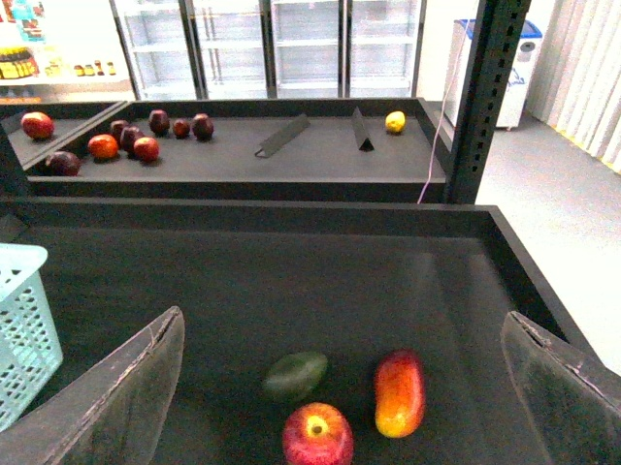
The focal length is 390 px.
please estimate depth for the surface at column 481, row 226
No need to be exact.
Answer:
82 cm.
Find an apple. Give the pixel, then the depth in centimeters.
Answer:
column 318, row 434, 42 cm
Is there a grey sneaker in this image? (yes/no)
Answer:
No.
